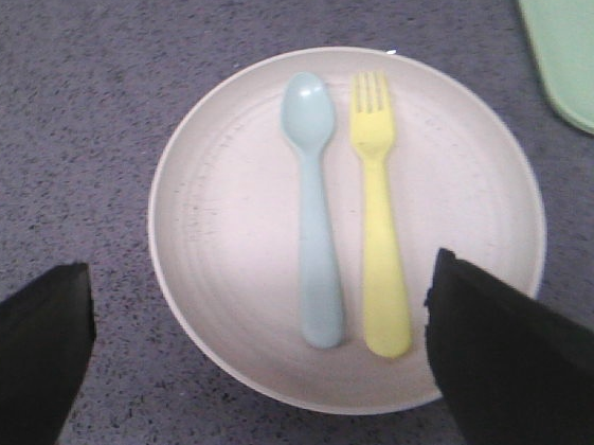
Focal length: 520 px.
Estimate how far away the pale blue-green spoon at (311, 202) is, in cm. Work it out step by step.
True size ≈ 16.0 cm
Edge pixels: (305, 72), (318, 346)
Size in pixels = √((318 − 305)² + (346 − 72)²) = 274 px
Depth = focal length × true size ÷ size in pixels = 520 × 16.0 ÷ 274 = 30.4 cm
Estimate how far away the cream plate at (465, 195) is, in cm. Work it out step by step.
True size ≈ 19.6 cm
Edge pixels: (214, 360), (468, 90)
Size in pixels = √((468 − 214)² + (360 − 90)²) = 371 px
Depth = focal length × true size ÷ size in pixels = 520 × 19.6 ÷ 371 = 27.5 cm
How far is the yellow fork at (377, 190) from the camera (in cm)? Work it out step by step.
True size ≈ 16.2 cm
Edge pixels: (369, 72), (389, 357)
Size in pixels = √((389 − 369)² + (357 − 72)²) = 286 px
Depth = focal length × true size ÷ size in pixels = 520 × 16.2 ÷ 286 = 29.5 cm
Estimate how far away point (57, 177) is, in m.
0.328
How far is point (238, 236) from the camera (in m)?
0.296
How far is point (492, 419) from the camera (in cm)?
8.9
